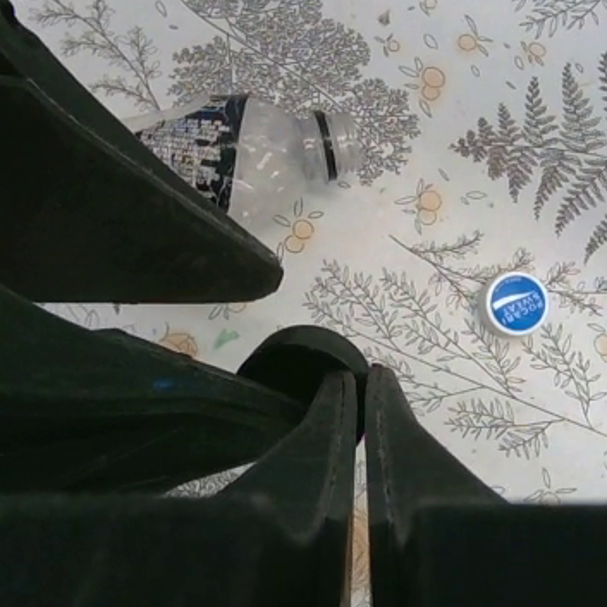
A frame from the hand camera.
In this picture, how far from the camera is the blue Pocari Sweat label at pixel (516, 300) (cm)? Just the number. 30
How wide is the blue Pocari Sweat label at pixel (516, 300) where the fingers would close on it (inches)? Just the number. 1
